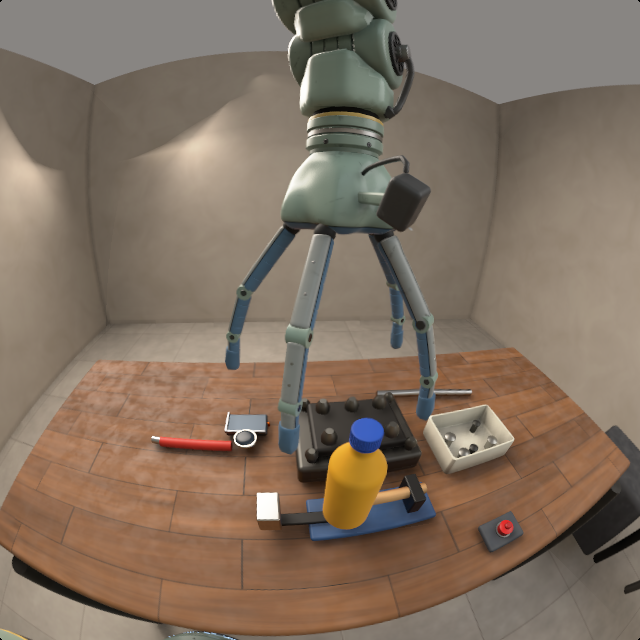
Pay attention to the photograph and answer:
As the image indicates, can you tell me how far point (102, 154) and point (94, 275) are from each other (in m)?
1.331

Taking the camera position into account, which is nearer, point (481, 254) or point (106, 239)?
point (106, 239)

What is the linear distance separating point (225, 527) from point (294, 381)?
0.381 metres

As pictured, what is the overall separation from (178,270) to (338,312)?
1.760 m

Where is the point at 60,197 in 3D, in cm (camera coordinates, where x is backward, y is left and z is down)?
(-151.6, 241.6, -114.1)

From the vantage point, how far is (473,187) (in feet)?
8.148

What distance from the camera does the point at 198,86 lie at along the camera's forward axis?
1711 mm

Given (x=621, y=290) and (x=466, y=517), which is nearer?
(x=466, y=517)

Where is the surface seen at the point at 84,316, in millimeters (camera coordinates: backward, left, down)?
(-2116, 2486, -37)

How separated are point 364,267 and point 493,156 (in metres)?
2.128

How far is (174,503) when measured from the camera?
1.186 ft

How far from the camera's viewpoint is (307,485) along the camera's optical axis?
0.438 meters

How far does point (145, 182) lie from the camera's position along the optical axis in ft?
6.707

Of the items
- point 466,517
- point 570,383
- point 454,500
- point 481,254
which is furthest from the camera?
point 481,254

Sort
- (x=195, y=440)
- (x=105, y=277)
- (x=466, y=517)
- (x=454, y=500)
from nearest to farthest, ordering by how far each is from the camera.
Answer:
(x=466, y=517) < (x=454, y=500) < (x=195, y=440) < (x=105, y=277)

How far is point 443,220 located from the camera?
262.7cm

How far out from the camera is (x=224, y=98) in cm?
182.3

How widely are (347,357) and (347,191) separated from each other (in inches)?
87.65

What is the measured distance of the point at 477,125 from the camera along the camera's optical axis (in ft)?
7.054

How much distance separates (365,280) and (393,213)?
9.056ft

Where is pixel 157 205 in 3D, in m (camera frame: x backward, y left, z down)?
(-2.172, 1.591, -1.121)

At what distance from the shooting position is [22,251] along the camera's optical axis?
116.5 centimetres

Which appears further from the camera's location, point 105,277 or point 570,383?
point 105,277
